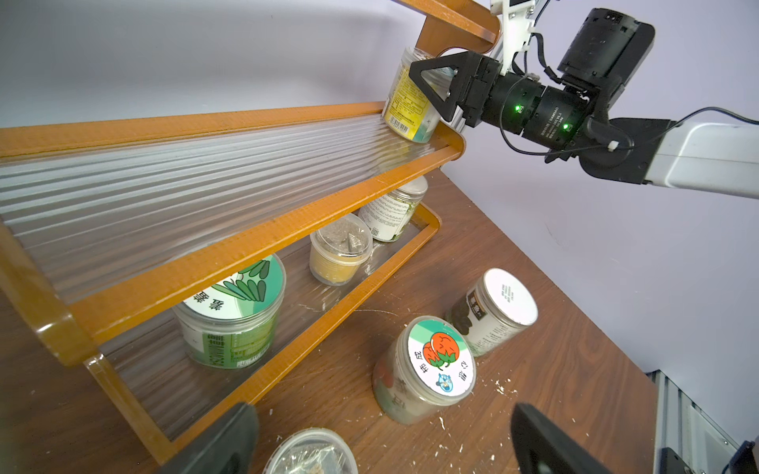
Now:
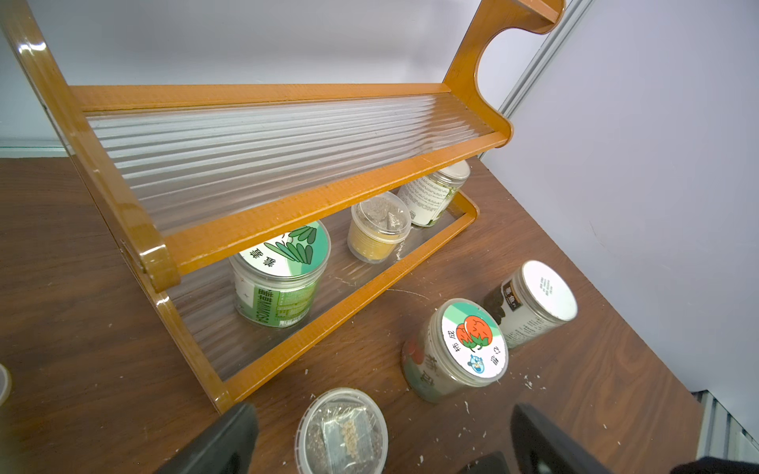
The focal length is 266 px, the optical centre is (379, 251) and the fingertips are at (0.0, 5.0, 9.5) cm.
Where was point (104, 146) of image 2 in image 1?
[4, 200]
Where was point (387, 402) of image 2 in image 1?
[360, 432]
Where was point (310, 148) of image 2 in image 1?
[256, 179]
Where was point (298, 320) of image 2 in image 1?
[258, 357]
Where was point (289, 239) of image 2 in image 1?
[239, 276]
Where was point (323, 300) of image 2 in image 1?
[286, 331]
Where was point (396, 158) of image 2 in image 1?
[350, 182]
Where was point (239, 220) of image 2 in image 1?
[171, 271]
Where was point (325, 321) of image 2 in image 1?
[288, 354]
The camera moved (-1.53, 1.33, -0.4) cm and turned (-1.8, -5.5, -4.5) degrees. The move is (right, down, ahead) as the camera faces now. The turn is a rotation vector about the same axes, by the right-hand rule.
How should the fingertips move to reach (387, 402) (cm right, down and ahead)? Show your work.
Match in image 1: (360, 432)
Lens distortion: small, but non-square pixels can throw off triangulation
Estimated depth ~ 28.6 cm
Right of the camera ~ 0.8 cm
Down from the camera ~ 15.1 cm
From the fingertips = (right, down, depth) - fingertips = (0.8, 15.1, 28.6) - (0.0, 5.0, 9.5) = (0.8, 10.1, 19.1) cm
Between the fingers? no
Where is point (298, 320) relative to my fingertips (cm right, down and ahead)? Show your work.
Match in image 1: (258, 357)
Lens distortion: small
With the camera's turn undone = (258, 357) rotated by (1.8, 5.5, 4.5) degrees = (282, 335)
Parallax in x = 282 - 298 = -16 px
Pixels from centre = 282 - 379 = -97 px
Depth = (focal length * move right - pixels from centre * move ahead) / parallax = (266 * (-1.53) - (-97) * (-0.4)) / (-16) = (-406.98 - 38.8) / (-16) = -445.78 / (-16) = 27.9 cm
Right of the camera ~ -8.5 cm
Down from the camera ~ 6.7 cm
From the fingertips = (right, down, depth) - fingertips = (-8.5, 6.7, 27.9) - (0.0, 5.0, 9.5) = (-8.5, 1.7, 18.4) cm
Between the fingers? no
